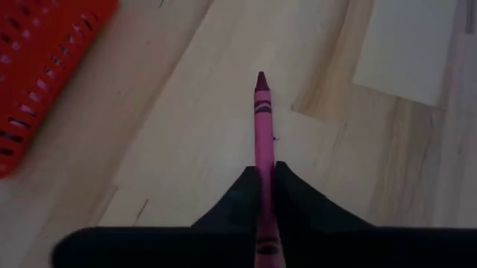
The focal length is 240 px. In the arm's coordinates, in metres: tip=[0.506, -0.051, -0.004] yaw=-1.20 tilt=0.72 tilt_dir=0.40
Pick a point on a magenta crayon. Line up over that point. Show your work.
Magenta crayon: pixel (260, 122)
Going straight down, the gripper lands at: (265, 176)
Error right in the image ≈ -0.003 m
Error up in the image ≈ 0.020 m
Image right, in the arm's axes = (cos(yaw), sin(yaw)) = (cos(-1.20), sin(-1.20)) = (0.362, -0.932)
Image up, in the arm's axes = (-sin(yaw), cos(yaw)) = (0.932, 0.362)
Move = error right × image right + error up × image up = -0.003 × (0.362, -0.932) + 0.020 × (0.932, 0.362) = (0.018, 0.010) m
Goal = tip + move = (0.506, -0.051) + (0.018, 0.010) = (0.524, -0.041) m
Distance to move = √(0.018² + 0.010²) = 0.021 m
Lined up already (within 0.02 m)? 0.021 ≥ 0.02, so no
